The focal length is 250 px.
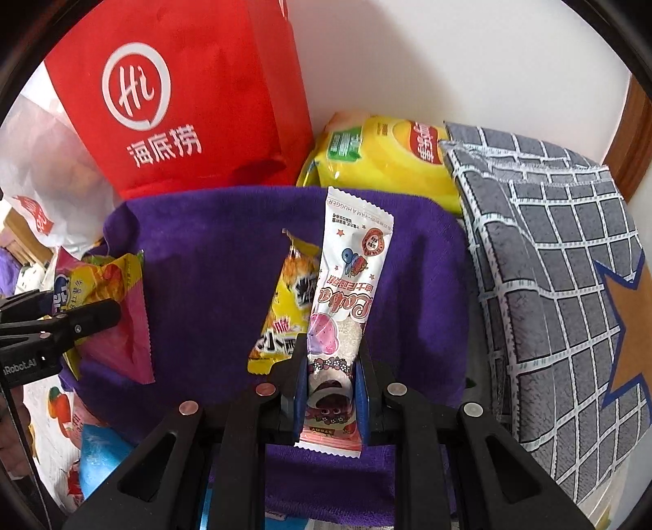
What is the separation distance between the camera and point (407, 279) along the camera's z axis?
0.159m

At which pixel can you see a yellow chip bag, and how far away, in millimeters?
(387, 159), 186 millimeters

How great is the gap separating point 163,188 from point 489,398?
0.331 m

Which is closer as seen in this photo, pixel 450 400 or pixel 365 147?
pixel 450 400

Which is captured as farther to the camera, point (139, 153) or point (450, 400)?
point (139, 153)

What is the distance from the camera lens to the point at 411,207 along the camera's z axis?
0.170 m

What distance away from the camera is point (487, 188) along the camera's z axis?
136mm

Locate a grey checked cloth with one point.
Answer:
(562, 294)

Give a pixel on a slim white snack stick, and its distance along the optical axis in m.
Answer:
[346,301], 0.102 m

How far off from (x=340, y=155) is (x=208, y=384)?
0.650ft

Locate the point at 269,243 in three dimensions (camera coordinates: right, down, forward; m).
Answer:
(-0.049, -0.027, 0.194)

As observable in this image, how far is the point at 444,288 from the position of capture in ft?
0.441

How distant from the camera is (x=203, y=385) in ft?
0.468

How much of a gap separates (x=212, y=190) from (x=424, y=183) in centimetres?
18.0

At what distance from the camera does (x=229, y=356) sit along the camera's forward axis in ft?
0.504

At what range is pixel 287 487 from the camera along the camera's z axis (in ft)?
0.350

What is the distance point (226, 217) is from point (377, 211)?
0.153 meters

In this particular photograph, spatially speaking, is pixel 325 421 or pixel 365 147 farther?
pixel 365 147

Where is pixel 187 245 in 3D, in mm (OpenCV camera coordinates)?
(-135, -30, 207)

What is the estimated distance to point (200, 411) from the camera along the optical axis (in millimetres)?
61
